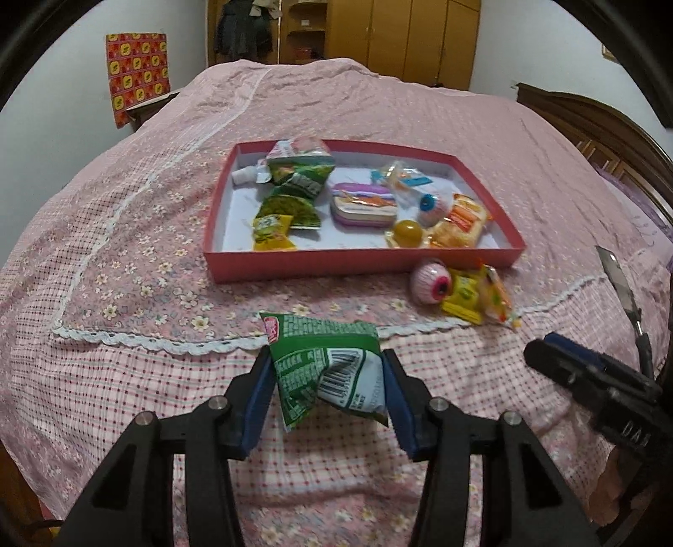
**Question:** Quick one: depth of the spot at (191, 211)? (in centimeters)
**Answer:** I'd estimate 21.1 centimeters.

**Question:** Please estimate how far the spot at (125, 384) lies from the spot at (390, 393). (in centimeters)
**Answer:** I get 14.8 centimeters.

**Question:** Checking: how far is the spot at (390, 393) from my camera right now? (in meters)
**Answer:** Approximately 0.095 meters.

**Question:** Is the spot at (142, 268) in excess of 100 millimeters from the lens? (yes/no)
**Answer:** yes

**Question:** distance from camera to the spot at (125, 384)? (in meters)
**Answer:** I'd say 0.111 meters.

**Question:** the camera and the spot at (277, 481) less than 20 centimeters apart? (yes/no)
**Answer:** yes

